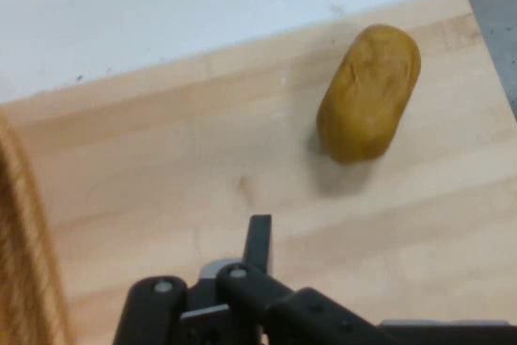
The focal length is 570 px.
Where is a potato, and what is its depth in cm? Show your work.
Location: (368, 93)
Edges: (337, 161), (399, 30)
Size in the image = √((399 - 337)² + (161 - 30)²) = 145 px
True size ≈ 9.1 cm
Distance from the camera = focal length · true size / size in the image = 570 · 9.1 / 145 = 35.8 cm
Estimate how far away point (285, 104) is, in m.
0.398
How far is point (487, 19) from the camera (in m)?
1.184
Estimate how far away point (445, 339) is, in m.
0.107
